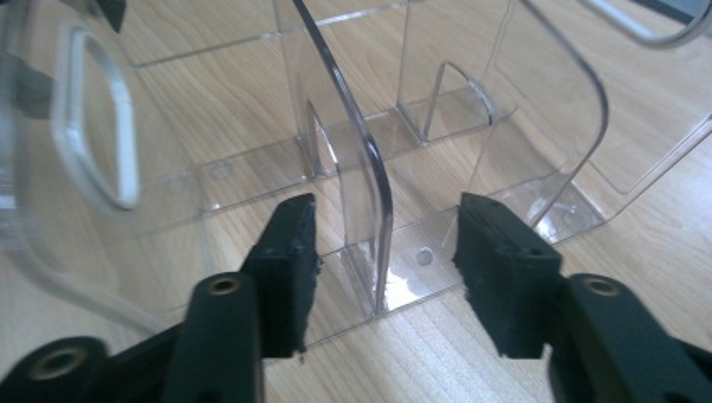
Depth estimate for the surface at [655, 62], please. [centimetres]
~31.5 cm
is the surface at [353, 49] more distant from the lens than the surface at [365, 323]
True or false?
True
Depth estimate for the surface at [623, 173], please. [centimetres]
~25.1 cm
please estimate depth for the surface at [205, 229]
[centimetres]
~23.0 cm
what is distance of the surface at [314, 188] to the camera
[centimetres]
~24.6 cm
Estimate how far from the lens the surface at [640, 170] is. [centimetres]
~25.3 cm
